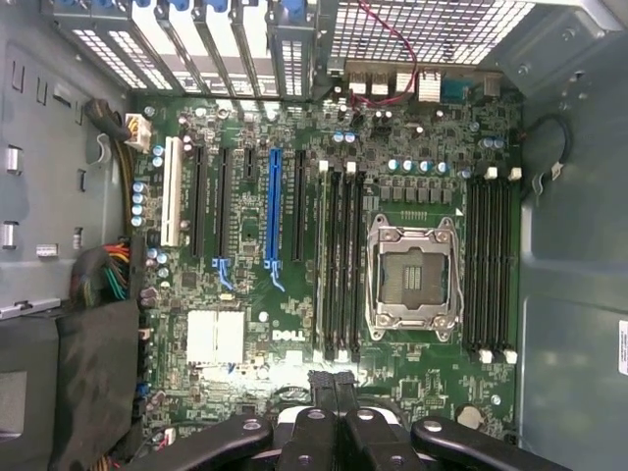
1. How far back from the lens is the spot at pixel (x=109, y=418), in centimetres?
approximately 25.0 centimetres
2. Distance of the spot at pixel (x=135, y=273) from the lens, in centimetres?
approximately 29.6 centimetres
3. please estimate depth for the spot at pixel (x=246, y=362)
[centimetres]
approximately 31.4 centimetres
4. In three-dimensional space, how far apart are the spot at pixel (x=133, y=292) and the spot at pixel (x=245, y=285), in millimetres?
approximately 85 millimetres
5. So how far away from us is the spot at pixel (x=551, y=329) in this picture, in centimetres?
approximately 28.2 centimetres
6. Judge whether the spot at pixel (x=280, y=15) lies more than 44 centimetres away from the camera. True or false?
false
